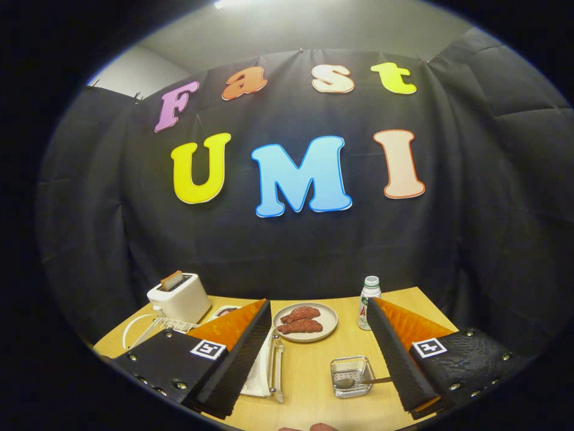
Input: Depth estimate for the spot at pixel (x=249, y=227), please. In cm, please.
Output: 71.5 cm
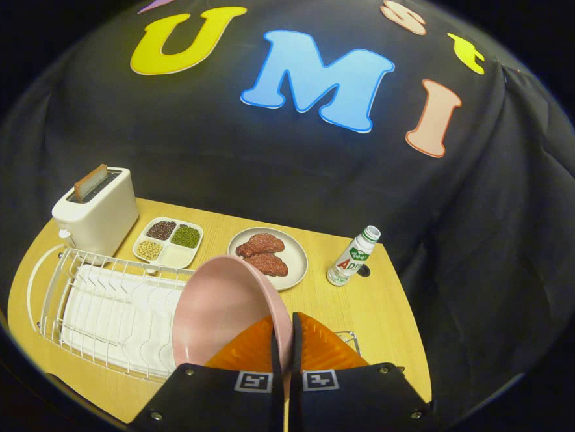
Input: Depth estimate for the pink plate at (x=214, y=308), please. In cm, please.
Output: 20.5 cm
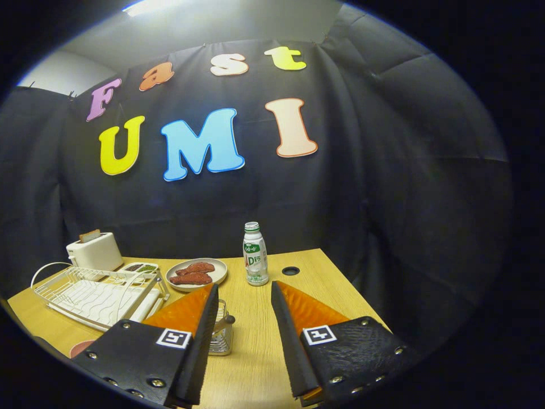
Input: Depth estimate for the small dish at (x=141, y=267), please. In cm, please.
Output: 52.9 cm
